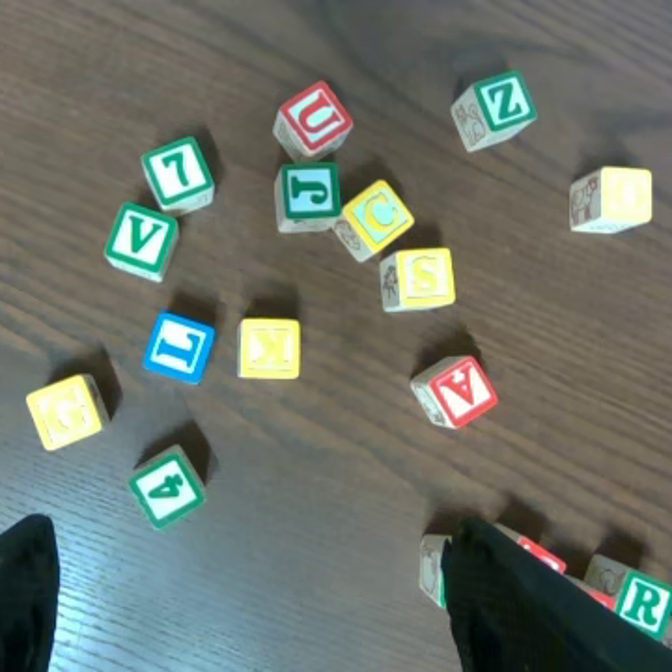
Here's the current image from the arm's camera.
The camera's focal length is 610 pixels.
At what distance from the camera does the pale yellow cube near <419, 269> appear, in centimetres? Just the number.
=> 32.2
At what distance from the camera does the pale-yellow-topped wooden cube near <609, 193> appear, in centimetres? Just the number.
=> 33.3
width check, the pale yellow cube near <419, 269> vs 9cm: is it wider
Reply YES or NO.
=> NO
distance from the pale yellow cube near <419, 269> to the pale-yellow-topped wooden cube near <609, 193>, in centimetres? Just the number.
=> 11.8
